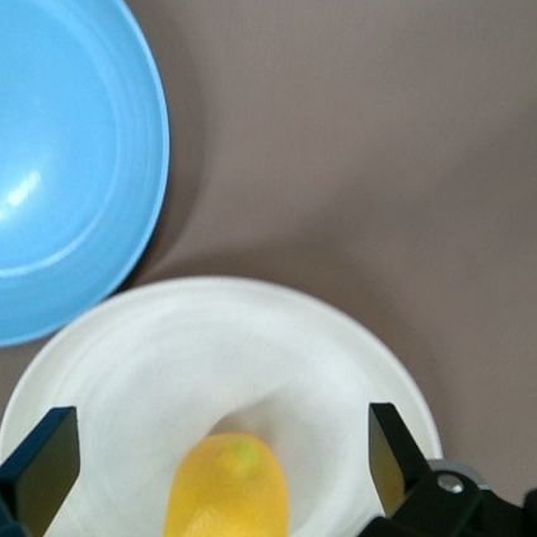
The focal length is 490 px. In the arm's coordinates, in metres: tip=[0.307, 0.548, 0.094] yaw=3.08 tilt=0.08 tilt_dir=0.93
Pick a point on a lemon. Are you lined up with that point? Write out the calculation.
Lemon: at (225, 486)
Going straight down, the gripper lands at: (240, 322)
Error right in the picture ≈ -0.004 m
Error up in the picture ≈ -0.058 m
Picture right, in the arm's axes = (cos(yaw), sin(yaw)) = (cos(3.08), sin(3.08)) = (-0.998, 0.062)
Picture up, in the arm's axes = (-sin(yaw), cos(yaw)) = (-0.062, -0.998)
Move = error right × picture right + error up × picture up = -0.004 × (-0.998, 0.062) + (-0.058) × (-0.062, -0.998) = (0.008, 0.058) m
Target = tip + move = (0.307, 0.548) + (0.008, 0.058) = (0.315, 0.606) m
Length of the move = √(0.008² + 0.058²) = 0.059 m
Lined up (within 0.02 m)? 0.059 ≥ 0.02, so no
